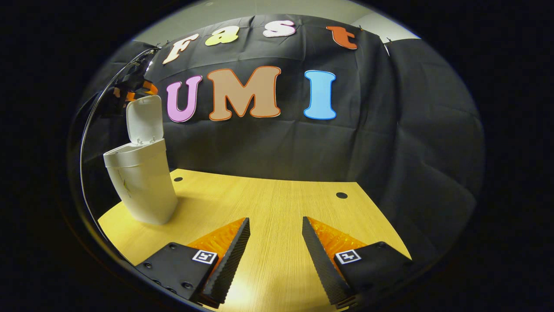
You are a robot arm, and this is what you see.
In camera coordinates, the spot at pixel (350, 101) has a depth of 61 cm.
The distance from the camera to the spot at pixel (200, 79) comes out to 60 cm.
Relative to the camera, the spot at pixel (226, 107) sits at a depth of 64 cm.
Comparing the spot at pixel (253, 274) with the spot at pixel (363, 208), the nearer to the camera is the spot at pixel (253, 274).
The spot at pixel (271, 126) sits 67 cm from the camera.
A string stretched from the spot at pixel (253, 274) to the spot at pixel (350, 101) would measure 84 cm.
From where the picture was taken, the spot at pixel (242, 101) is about 63 cm away.
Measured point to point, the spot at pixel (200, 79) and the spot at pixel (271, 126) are 51 cm apart.
